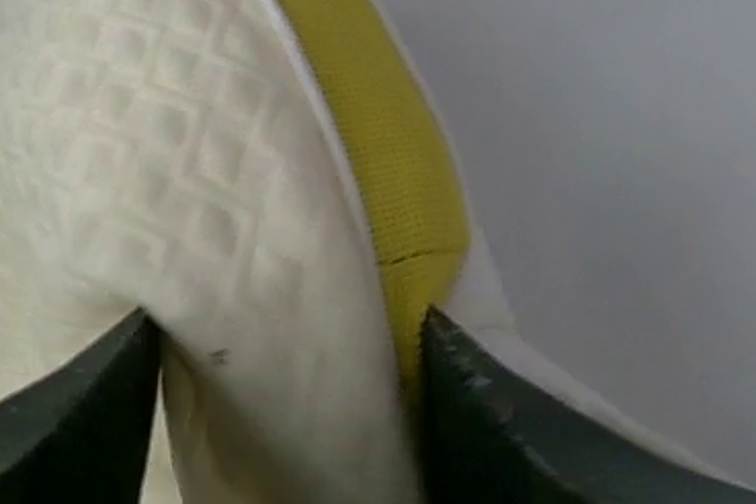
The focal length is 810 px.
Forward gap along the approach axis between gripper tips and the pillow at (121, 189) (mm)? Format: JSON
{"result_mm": 16}
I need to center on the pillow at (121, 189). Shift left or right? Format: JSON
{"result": "left"}
